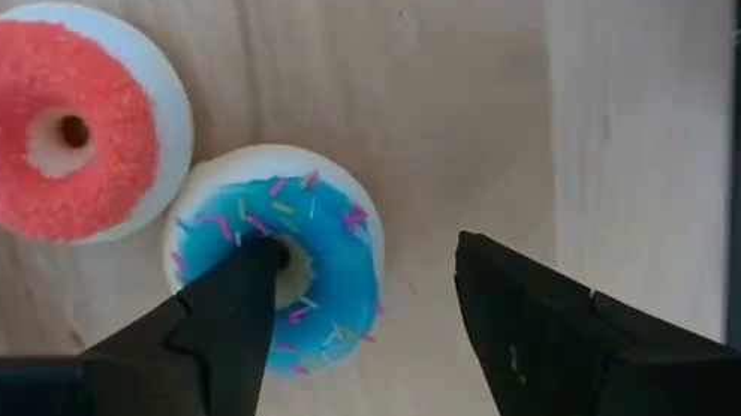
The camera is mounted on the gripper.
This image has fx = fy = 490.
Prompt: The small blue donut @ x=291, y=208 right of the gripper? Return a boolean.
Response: false

